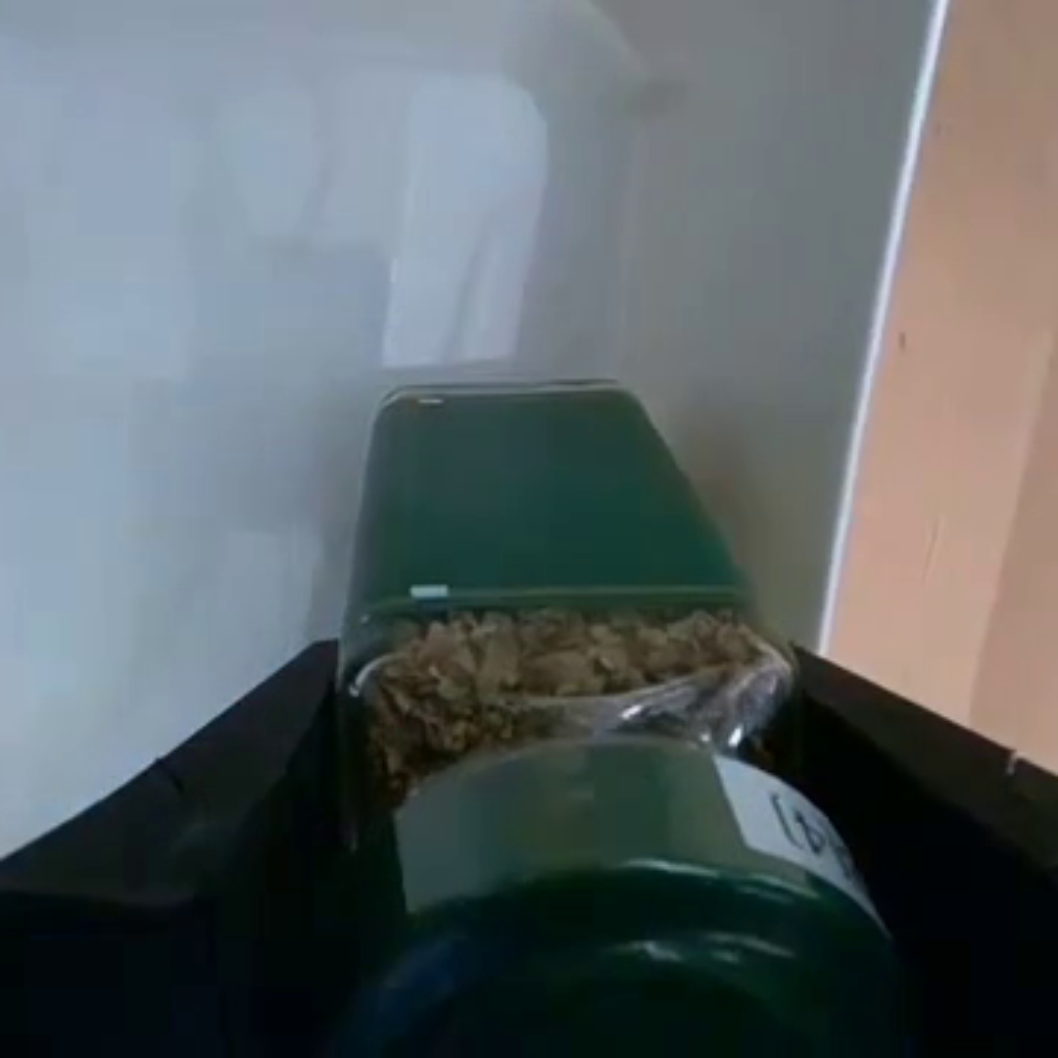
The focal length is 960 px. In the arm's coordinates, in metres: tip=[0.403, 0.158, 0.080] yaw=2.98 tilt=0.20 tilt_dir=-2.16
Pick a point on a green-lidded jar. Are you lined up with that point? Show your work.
Green-lidded jar: pixel (618, 912)
Where the gripper would land: (546, 690)
Error right in the image: about -0.003 m
Error up in the image: about 0.001 m
Image right, in the arm's axes = (cos(yaw), sin(yaw)) = (cos(2.98), sin(2.98)) = (-0.987, 0.161)
Image up, in the arm's axes = (-sin(yaw), cos(yaw)) = (-0.161, -0.987)
Move = error right * image right + error up * image up = -0.003 * (-0.987, 0.161) + 0.001 * (-0.161, -0.987) = (0.003, -0.001) m
New position = tip + move = (0.403, 0.158) + (0.003, -0.001) = (0.406, 0.157) m
Length of the move = sqrt(0.003^2 + (-0.001)^2) = 0.003 m
Lined up (within 0.02 m)? 0.003 < 0.02, so yes
